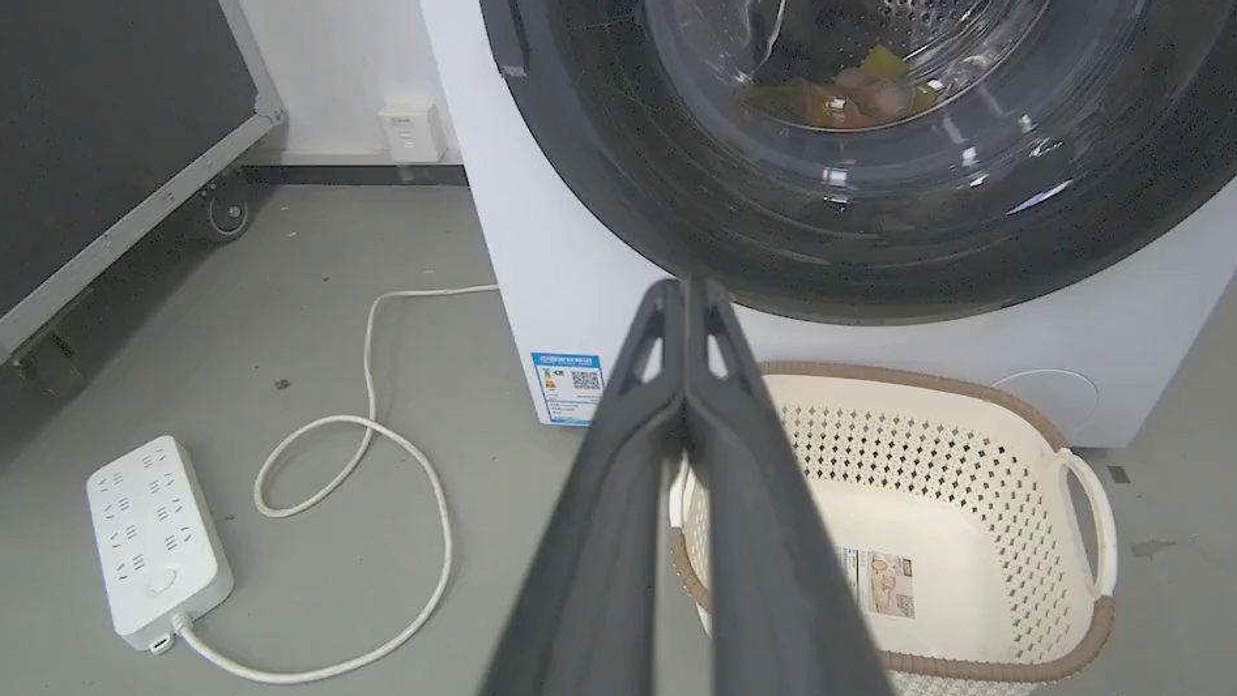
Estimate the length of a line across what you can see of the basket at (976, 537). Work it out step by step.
Real size ≈ 24.8 cm
Edges: (908, 373), (1038, 684)
Apparent size = √((1038 − 908)² + (684 − 373)²) = 337 px
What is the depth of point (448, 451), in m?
0.718
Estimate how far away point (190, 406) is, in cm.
80.3
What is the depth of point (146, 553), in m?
0.610
